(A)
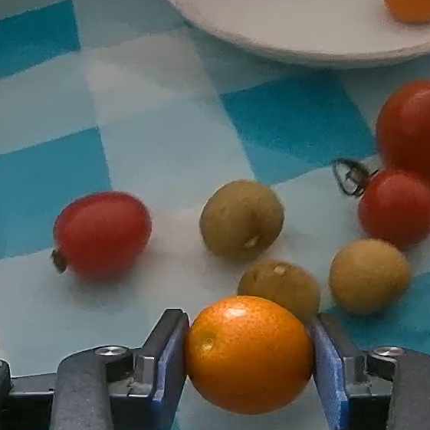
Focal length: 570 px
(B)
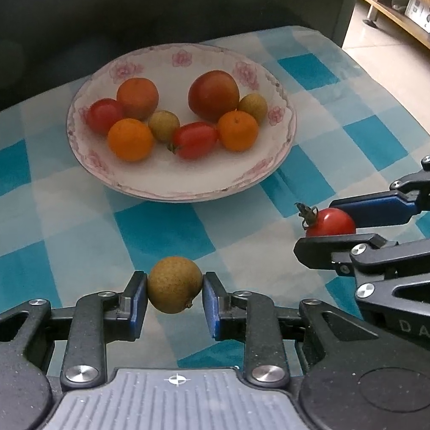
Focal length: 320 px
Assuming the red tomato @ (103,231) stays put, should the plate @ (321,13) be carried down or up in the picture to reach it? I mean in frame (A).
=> down
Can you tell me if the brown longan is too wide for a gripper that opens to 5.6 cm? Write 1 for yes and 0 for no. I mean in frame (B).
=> 0
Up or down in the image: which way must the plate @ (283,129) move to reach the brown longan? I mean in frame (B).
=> down
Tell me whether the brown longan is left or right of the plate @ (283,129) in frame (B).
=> left
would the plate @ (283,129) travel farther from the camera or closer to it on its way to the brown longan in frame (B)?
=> closer
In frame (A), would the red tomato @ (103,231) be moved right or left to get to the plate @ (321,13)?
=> right
